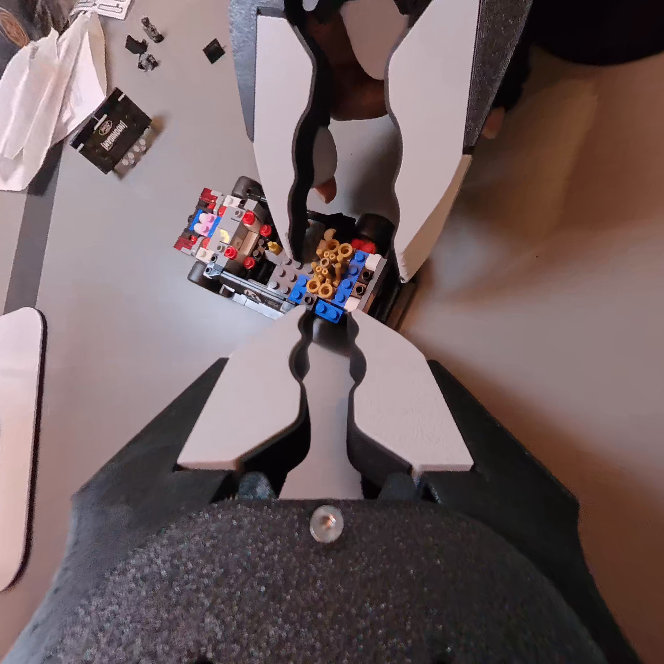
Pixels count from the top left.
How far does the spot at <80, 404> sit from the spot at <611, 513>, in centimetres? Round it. 34 cm
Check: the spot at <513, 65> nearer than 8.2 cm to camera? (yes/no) No
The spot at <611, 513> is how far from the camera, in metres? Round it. 0.12 m
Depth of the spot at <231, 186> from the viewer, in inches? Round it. 9 in
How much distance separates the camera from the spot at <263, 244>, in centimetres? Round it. 18 cm
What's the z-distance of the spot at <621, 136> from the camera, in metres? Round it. 0.15 m
